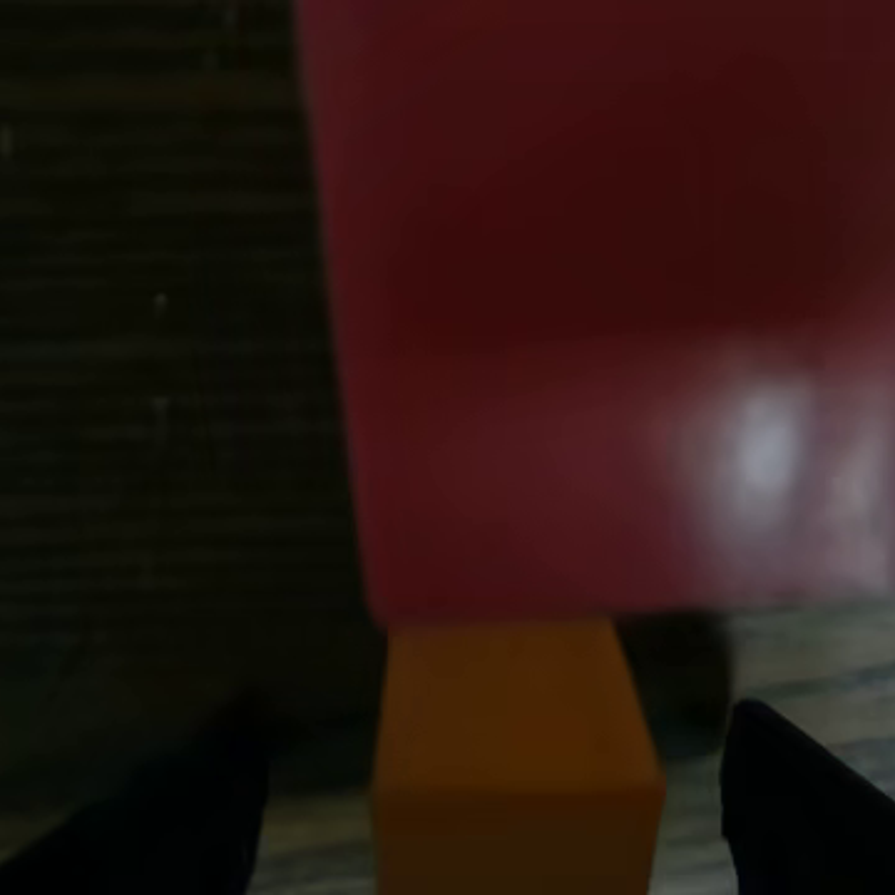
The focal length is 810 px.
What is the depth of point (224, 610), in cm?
9.0
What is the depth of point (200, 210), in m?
0.074
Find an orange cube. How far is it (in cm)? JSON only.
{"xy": [513, 761], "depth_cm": 7.0}
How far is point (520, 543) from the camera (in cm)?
8.3
